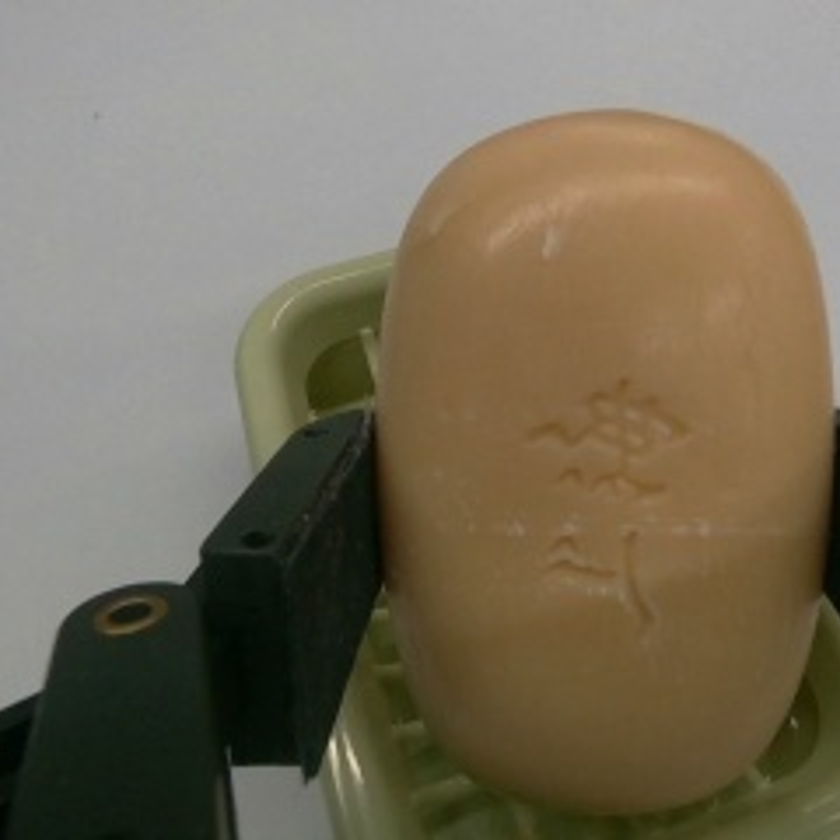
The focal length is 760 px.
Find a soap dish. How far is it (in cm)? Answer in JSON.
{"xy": [824, 789], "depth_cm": 10.4}
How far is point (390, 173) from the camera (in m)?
0.20
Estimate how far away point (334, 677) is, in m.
0.08
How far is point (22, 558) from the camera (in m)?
0.15
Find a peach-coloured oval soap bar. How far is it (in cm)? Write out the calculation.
Pixel: (607, 376)
Endpoints: (379, 463), (831, 463)
Size in the image = 831 - 379 = 452 px
Physical size ≈ 5.3 cm
Depth = focal length × physical size / size in the image = 760 × 5.3 / 452 = 8.9 cm
